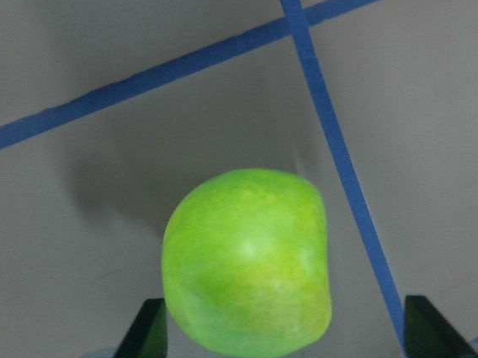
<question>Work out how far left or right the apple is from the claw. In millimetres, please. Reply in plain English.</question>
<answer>Lining my fingers up with the apple takes a sideways move of 15 millimetres left.</answer>
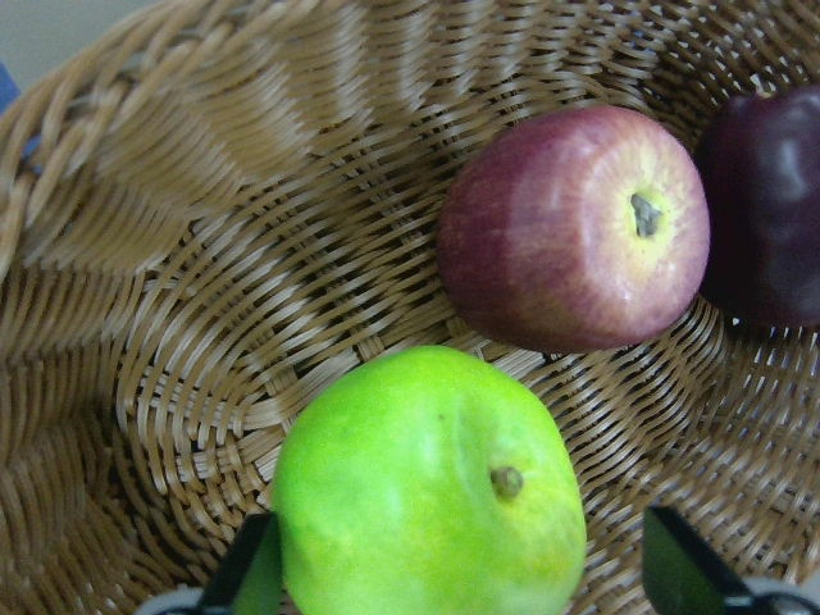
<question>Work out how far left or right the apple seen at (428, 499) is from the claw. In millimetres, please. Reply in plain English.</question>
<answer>Lining my fingers up with the apple seen at (428, 499) takes a sideways move of 8 millimetres left.</answer>
